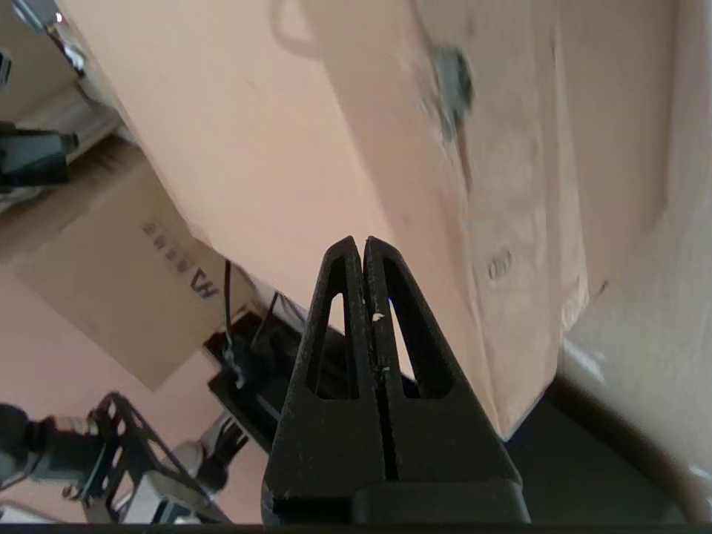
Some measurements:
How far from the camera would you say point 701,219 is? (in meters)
Somewhere near 0.27 meters.
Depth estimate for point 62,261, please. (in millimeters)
It's roughly 975 millimeters from the lens.
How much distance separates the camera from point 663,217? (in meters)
The depth is 0.29 meters.
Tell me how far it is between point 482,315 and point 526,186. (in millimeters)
Just about 44 millimeters.
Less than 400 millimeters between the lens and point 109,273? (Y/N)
N
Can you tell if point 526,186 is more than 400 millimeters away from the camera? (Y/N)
N
